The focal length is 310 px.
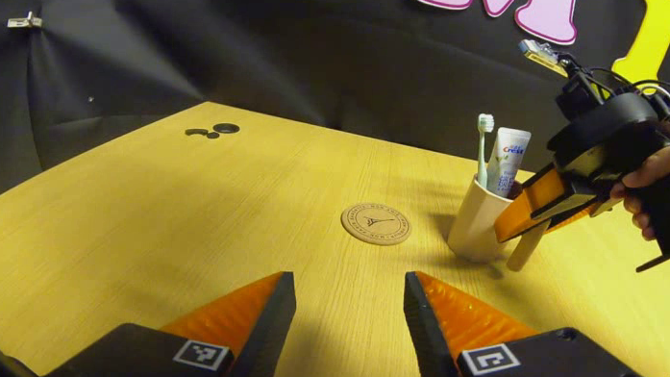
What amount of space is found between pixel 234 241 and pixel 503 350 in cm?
29.4

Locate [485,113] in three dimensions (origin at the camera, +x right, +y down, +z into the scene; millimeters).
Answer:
(318, -172, 574)

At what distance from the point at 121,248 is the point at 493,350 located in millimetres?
330

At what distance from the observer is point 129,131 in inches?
25.99

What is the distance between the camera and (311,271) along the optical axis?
30.4 centimetres

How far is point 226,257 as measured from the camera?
299 mm

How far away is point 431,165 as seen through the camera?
60.5cm

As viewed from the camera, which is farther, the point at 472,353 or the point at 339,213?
the point at 339,213

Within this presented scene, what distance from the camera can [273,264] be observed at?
30.3cm

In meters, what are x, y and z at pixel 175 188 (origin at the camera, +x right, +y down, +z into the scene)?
(-0.215, 0.008, 0.378)

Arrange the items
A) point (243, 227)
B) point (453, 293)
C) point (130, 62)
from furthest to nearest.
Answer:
point (130, 62) > point (243, 227) > point (453, 293)

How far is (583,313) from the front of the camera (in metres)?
0.26

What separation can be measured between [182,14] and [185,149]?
36.1 cm

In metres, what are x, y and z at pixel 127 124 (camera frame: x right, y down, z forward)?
(-0.538, -0.159, 0.647)

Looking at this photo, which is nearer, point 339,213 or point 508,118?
point 339,213

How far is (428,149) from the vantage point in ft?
2.22

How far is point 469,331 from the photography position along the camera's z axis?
0.10 metres

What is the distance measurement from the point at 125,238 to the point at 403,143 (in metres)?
0.58

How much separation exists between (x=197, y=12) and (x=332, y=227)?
57.5cm

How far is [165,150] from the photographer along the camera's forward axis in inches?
18.12

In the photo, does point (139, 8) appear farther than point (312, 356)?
Yes

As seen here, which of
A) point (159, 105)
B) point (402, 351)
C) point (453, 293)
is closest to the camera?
point (453, 293)

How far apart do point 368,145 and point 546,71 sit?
1.392 ft
